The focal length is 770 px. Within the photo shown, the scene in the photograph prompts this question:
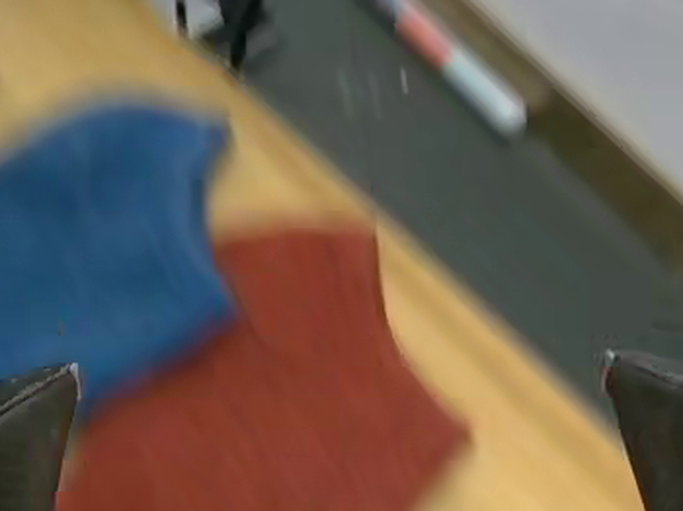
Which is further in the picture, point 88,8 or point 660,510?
point 88,8

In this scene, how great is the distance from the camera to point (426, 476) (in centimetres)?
19.3

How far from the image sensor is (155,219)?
20.9 centimetres

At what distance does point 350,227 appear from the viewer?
0.740ft

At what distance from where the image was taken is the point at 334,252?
0.719 ft

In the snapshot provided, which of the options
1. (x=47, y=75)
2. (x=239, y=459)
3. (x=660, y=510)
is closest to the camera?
(x=660, y=510)

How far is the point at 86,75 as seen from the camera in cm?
23.8

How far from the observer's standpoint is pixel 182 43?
0.25m

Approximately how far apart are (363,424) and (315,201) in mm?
70

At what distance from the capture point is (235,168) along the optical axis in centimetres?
22.9

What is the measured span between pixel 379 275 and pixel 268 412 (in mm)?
52

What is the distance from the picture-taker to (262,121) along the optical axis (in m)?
0.24

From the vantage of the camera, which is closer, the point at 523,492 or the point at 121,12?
the point at 523,492

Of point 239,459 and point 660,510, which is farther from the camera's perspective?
point 239,459

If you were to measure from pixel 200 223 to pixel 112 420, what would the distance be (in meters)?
0.06

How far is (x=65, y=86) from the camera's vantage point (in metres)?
0.23

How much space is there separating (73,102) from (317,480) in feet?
0.45

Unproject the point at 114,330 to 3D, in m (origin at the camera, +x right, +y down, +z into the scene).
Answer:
(-0.058, 0.019, 0.191)

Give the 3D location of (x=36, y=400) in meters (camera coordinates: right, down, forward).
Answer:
(-0.036, 0.017, 0.086)

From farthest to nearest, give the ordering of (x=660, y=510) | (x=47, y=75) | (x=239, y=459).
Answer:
(x=47, y=75), (x=239, y=459), (x=660, y=510)

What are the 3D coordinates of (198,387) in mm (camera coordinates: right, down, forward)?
(-37, 34, 192)

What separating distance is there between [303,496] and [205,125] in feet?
0.37

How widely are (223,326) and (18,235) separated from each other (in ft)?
0.20
